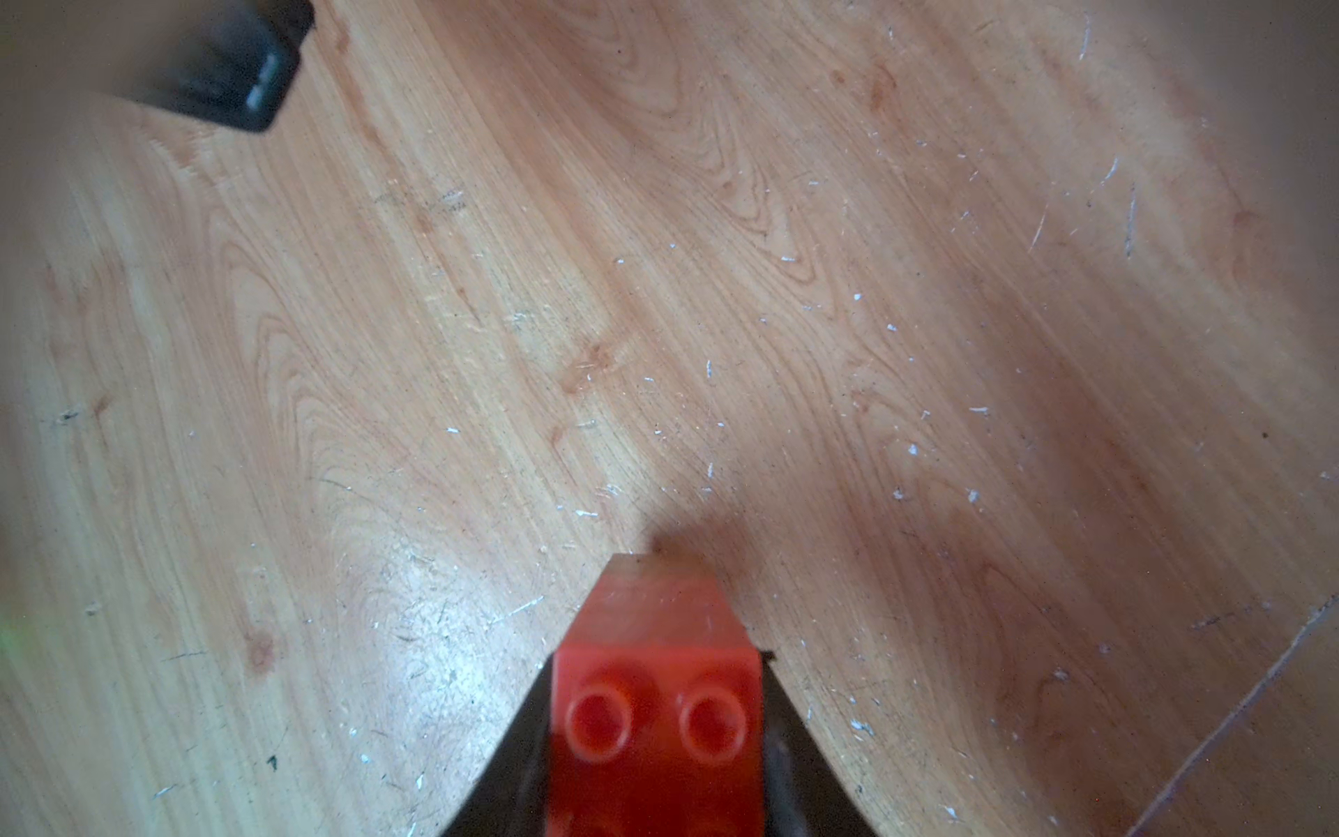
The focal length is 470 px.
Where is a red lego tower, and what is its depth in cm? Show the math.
Pixel: (657, 660)
Edges: (551, 695), (761, 695)
Span in the image = 761 - 551 = 210 px
Real span ≈ 3.2 cm
Depth = focal length · real span / span in the image = 470 · 3.2 / 210 = 7.2 cm
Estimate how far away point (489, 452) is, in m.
0.20
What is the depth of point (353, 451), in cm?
20.3
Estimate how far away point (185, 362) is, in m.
0.22
